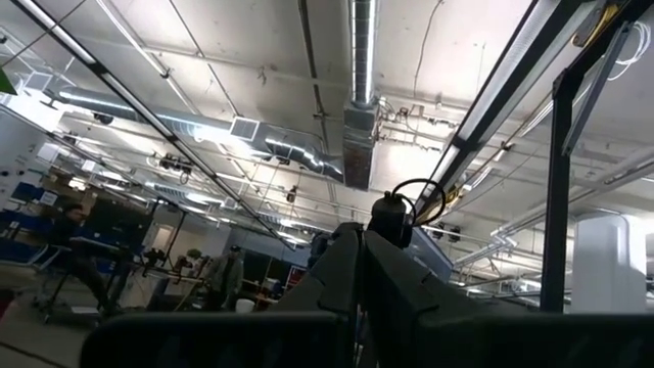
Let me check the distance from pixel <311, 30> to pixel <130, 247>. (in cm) 328.6
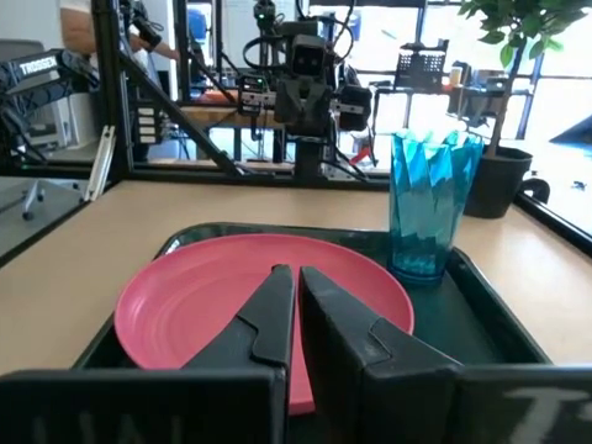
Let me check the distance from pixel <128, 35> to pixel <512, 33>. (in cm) 64.2
